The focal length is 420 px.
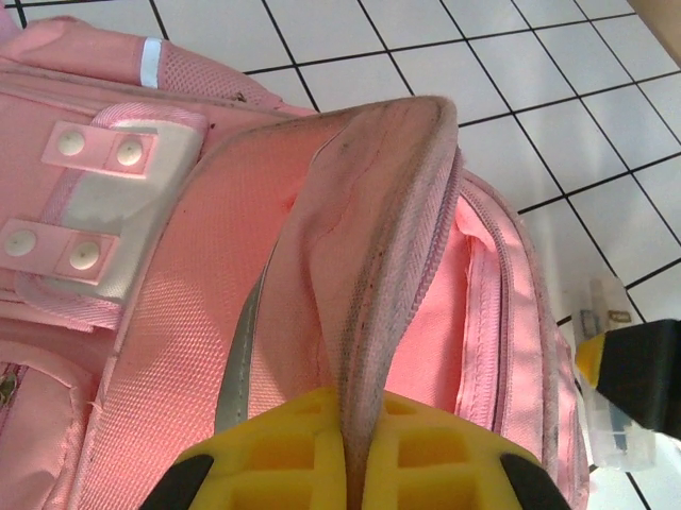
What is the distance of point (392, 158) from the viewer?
0.336 ft

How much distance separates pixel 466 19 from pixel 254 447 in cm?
51.9

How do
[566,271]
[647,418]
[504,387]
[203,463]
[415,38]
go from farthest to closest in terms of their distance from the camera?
[415,38] > [566,271] > [647,418] > [504,387] > [203,463]

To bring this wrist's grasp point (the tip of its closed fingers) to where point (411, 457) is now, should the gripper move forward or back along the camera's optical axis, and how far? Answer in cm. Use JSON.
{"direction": "back", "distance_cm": 2.2}

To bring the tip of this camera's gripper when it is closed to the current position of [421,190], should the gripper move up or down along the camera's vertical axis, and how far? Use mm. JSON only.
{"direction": "up", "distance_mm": 48}

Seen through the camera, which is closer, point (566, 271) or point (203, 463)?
point (203, 463)

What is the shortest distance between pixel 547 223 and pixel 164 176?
0.327m

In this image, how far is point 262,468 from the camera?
0.067m

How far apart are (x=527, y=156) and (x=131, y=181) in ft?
1.159

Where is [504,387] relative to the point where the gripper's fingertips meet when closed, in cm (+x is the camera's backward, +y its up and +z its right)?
(-6.9, -1.6, 6.3)

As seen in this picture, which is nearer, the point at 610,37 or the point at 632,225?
the point at 632,225

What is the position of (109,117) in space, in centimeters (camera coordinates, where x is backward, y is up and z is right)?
(-23.2, 7.8, -12.7)

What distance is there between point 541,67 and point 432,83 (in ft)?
0.485

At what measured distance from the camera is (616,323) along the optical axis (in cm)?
36.0

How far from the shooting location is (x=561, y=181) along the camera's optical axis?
40.8cm

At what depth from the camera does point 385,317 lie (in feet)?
0.252

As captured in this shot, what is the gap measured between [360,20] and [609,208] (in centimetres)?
31.1

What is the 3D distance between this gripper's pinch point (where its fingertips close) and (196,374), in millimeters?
96

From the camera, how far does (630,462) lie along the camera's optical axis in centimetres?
29.9

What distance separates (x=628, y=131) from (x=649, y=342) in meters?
0.335

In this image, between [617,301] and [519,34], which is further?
[519,34]

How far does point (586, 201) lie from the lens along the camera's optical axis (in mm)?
406

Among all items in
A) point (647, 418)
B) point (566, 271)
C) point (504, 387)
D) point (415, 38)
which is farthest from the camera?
point (415, 38)

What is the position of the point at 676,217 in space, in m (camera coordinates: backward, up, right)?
(-0.429, 0.041, 0.347)

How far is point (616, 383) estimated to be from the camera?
0.240 meters

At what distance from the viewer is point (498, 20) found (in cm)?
47.7

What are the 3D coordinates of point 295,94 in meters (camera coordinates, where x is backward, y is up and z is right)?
(-0.368, 0.144, -0.038)
